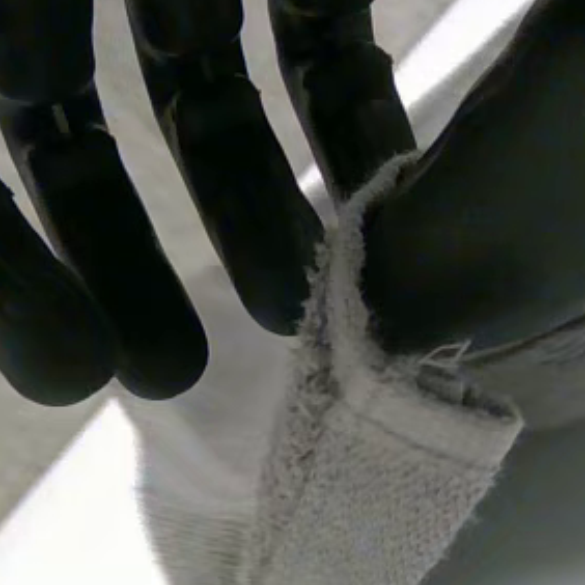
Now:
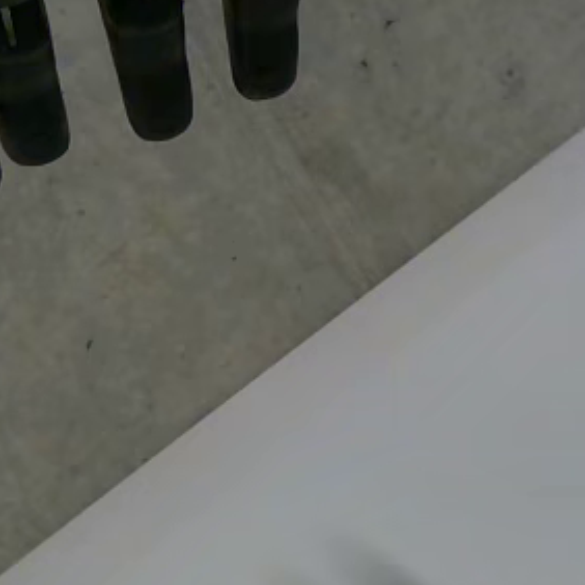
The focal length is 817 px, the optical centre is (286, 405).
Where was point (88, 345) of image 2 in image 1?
out of view
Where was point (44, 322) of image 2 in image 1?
out of view
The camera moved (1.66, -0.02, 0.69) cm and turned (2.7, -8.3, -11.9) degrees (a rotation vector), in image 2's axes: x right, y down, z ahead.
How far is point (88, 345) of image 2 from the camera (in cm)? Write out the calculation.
Match in image 1: out of view, so can't triangulate
Estimated depth ≈ 61.9 cm
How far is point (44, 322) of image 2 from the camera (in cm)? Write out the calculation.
Match in image 1: out of view, so can't triangulate
Estimated depth ≈ 60.6 cm
